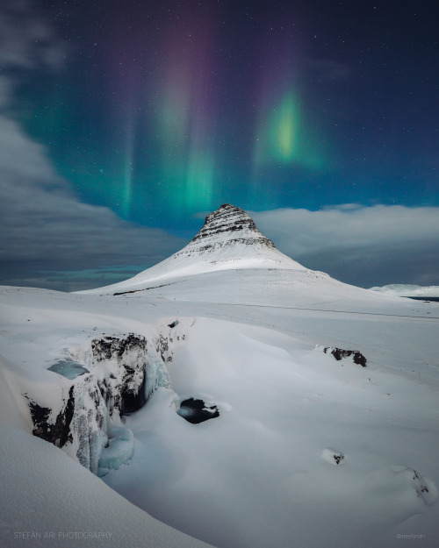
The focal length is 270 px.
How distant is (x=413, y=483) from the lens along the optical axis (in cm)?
475

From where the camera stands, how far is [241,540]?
3832 millimetres

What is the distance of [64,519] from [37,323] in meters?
5.61

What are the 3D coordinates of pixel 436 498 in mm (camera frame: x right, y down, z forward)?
(3688, 3815, 4590)

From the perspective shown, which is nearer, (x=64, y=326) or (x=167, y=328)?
(x=64, y=326)

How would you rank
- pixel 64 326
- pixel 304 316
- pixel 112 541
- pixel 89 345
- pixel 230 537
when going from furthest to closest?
pixel 304 316
pixel 64 326
pixel 89 345
pixel 230 537
pixel 112 541

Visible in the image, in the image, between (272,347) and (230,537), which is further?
(272,347)

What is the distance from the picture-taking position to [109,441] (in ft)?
16.9

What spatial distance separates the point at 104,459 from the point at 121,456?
306 millimetres

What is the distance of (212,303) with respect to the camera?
30.3 metres

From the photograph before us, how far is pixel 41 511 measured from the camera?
6.79 ft

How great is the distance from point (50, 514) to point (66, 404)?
207 cm

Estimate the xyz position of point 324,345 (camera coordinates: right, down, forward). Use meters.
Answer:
(5.78, 3.92, 14.90)

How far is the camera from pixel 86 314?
833cm

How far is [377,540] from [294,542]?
123cm

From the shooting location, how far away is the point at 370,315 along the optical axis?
28953 millimetres

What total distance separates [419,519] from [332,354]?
7894mm

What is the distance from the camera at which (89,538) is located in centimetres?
201

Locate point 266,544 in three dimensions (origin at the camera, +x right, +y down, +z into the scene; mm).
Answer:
(658, 3785, 3785)

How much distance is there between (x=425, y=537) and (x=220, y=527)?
2939 mm

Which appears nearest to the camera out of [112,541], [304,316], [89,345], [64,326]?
[112,541]

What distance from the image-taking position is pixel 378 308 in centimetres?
3500

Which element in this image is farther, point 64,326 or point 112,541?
point 64,326
